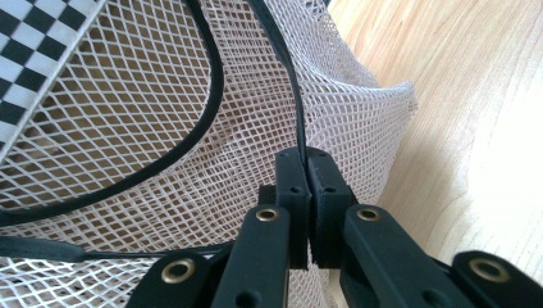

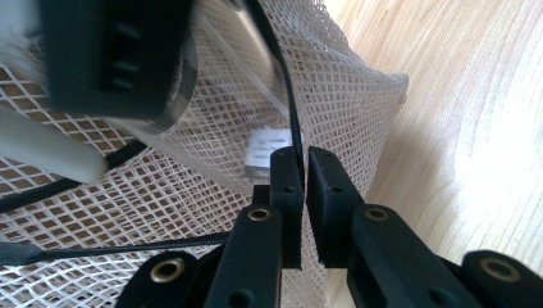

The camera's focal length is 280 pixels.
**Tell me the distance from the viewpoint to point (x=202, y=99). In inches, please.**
5.7 inches

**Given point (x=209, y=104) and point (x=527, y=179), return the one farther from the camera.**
point (x=527, y=179)

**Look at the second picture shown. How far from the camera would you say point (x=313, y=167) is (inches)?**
3.9 inches

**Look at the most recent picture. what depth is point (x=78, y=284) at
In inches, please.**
4.7 inches

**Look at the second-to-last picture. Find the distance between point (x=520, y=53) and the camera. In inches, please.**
11.2 inches

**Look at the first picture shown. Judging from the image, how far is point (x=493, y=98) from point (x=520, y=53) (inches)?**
2.1 inches

